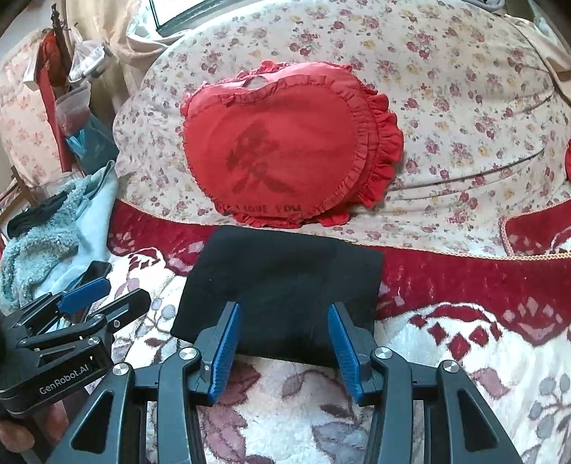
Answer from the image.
Quick one: depth of pixel (177, 148) (inches)? Digits only.
22.8
Quick one: depth of pixel (302, 365) (inches)? Digits only.
8.1
Quick one: depth of pixel (279, 145) (inches)? Digits only.
14.3
Quick one: depth of pixel (127, 330) (inches)? Digits only.
10.2
Quick one: depth of pixel (394, 145) (inches)? Digits only.
13.6
Quick one: depth of pixel (127, 163) (inches)? Digits only.
27.8
How far off is pixel (177, 148) from pixel (127, 330) (inches)? Digits only.
19.7
Find the distance between pixel (176, 119) and the camera. Measure in inches. Digits only.
23.3
